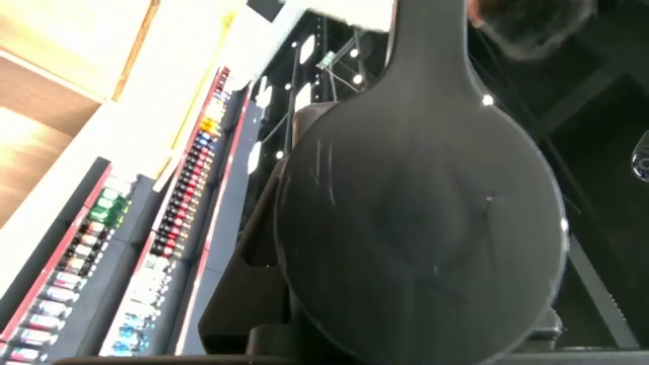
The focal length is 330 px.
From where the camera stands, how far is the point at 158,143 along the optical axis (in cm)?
83.3

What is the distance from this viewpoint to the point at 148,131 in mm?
808

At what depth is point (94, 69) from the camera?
0.683 metres

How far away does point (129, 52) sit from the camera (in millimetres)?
660

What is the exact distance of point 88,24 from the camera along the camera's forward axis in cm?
62.3

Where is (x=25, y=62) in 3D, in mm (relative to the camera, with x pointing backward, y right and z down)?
(-666, -606, -240)

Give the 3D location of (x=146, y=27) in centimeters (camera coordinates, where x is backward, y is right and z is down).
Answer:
(-62.6, -33.9, -29.1)

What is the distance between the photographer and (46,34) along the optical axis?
2.080ft

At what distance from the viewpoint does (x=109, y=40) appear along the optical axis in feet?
2.107

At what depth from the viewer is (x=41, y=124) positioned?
723 mm

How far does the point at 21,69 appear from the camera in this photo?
2.187 feet
